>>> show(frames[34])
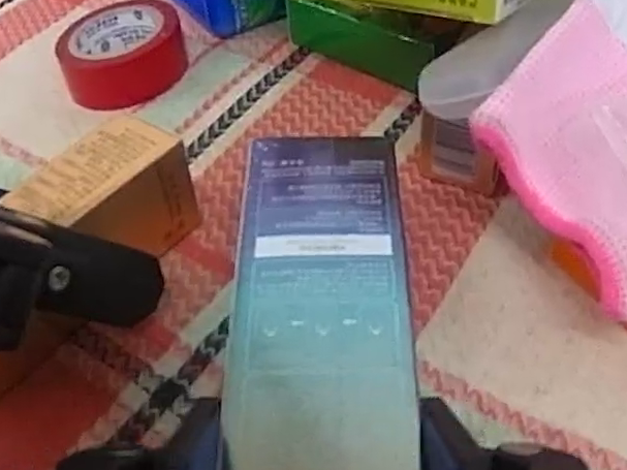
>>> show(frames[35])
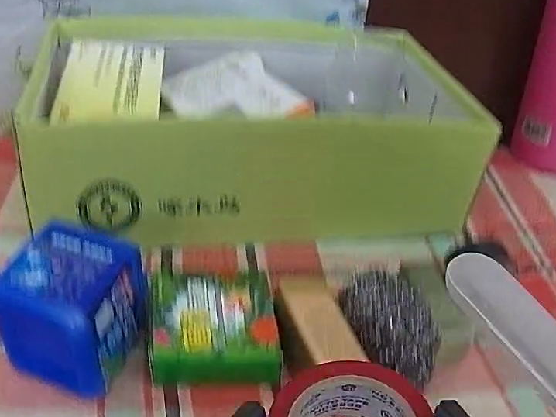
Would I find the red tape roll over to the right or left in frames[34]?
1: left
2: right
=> 1
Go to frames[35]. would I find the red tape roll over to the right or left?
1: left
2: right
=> 2
